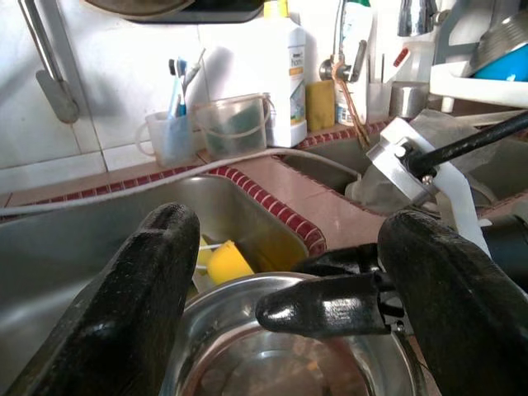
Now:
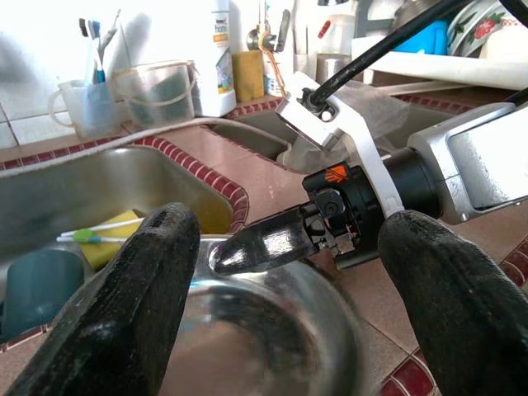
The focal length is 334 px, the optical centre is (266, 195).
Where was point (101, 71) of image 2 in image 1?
[184, 105]
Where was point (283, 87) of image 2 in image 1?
[355, 117]
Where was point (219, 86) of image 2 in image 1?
[292, 117]
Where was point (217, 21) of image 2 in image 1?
[293, 55]
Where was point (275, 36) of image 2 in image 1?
[350, 67]
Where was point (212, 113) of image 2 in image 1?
[283, 143]
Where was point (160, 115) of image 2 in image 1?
[234, 146]
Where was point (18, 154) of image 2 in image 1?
[107, 180]
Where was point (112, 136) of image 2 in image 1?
[189, 165]
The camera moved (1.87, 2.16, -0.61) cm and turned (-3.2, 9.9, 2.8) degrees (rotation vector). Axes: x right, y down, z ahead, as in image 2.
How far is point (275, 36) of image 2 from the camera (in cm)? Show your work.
Same point in image 1: (350, 67)
Lens distortion: small
Without the rotation = (350, 67) rotated by (3.2, -9.9, -2.8) degrees = (285, 46)
Shift in x = 285 - 275 = 10 px
Pixels from centre = 285 - 266 = 19 px
Depth = (focal length × move right - pixels from centre × move ahead) / shift = (334 × 1.87 - 19 × (-0.61)) / 10 = (624.58 - (-11.59)) / 10 = 636.17 / 10 = 63.6 cm
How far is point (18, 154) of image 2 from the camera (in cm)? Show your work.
Same point in image 1: (107, 180)
Lens distortion: small
Without the rotation = (107, 180) rotated by (3.2, -9.9, -2.8) degrees = (27, 169)
Shift in y = 169 - 154 = 15 px
Pixels from centre = 169 - 195 = -26 px
Depth = (focal length × move down - pixels from centre × move ahead) / shift = (334 × 2.16 - (-26) × (-0.61)) / 15 = (721.44 - 15.86) / 15 = 705.58 / 15 = 47.0 cm
